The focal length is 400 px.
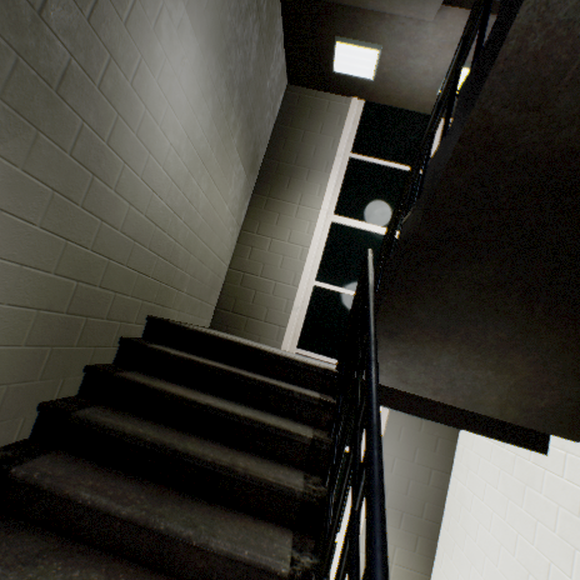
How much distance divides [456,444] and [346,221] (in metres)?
2.81

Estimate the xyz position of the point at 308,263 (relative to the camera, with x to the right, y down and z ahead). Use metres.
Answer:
(0.22, -0.34, 4.79)

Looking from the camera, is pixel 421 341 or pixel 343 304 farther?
pixel 343 304

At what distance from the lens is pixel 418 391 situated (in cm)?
268

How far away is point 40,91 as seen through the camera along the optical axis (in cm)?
143

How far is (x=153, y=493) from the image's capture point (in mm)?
1823

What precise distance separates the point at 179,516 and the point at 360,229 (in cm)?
399

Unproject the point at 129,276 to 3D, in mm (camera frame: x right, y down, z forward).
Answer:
(-1009, -93, 2506)

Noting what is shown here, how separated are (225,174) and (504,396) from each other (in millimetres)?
2892

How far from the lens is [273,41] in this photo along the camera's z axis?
13.2 feet

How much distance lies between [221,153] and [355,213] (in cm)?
215

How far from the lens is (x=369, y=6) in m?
3.52

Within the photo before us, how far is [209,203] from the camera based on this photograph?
11.6 feet

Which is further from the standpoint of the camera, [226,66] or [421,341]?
[226,66]

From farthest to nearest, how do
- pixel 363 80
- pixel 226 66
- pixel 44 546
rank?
1. pixel 363 80
2. pixel 226 66
3. pixel 44 546

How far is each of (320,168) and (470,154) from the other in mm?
3788

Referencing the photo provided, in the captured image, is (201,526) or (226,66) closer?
(201,526)

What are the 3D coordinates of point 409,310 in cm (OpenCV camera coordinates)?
(62, 10, 208)

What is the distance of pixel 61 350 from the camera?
6.71 feet

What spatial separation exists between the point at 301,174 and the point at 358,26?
1.70m

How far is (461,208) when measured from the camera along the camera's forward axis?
60.2 inches

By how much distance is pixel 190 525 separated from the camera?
1648 mm

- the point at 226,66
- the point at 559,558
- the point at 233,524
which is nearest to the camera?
the point at 233,524
